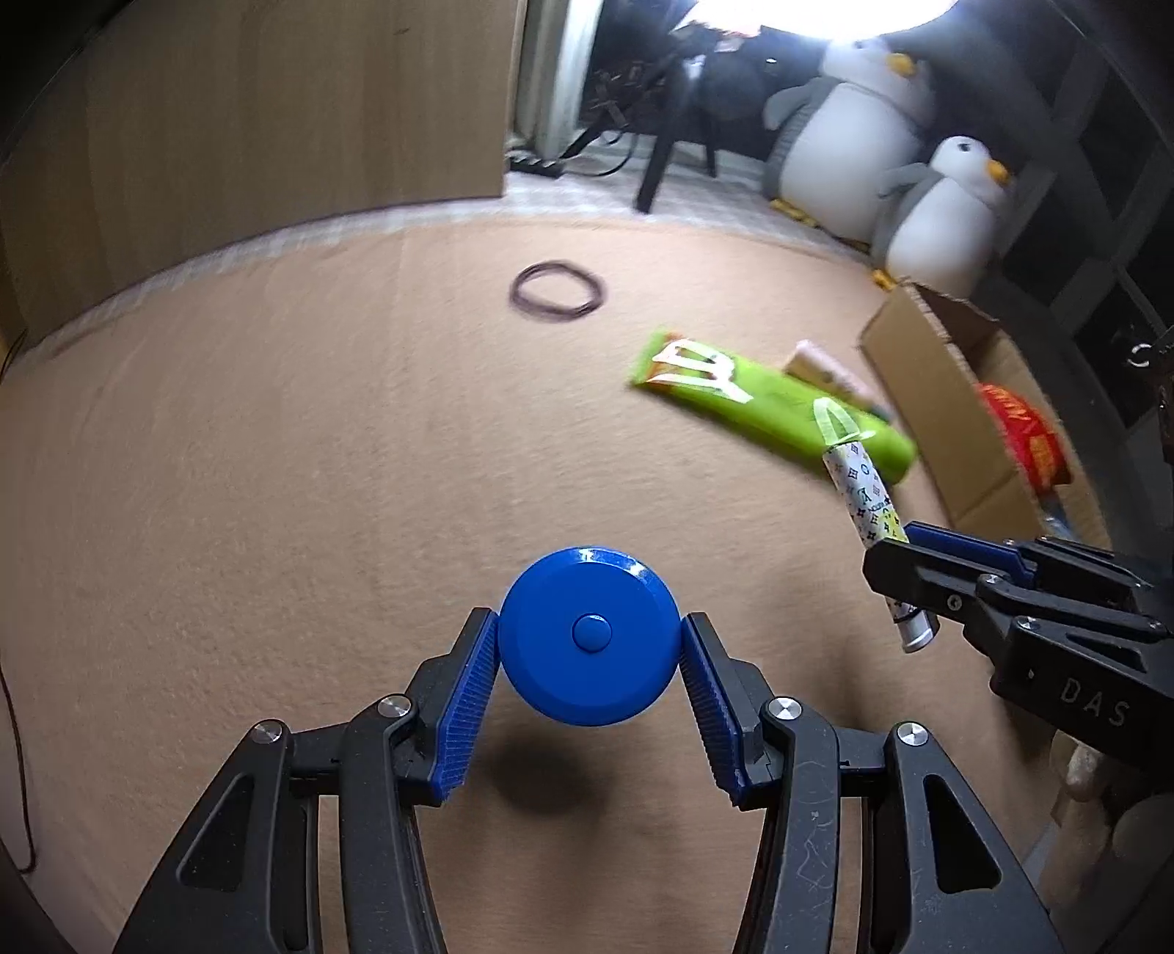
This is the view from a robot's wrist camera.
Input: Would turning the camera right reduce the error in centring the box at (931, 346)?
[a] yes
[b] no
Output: a
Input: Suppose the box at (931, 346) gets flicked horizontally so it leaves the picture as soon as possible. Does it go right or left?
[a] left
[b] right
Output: b
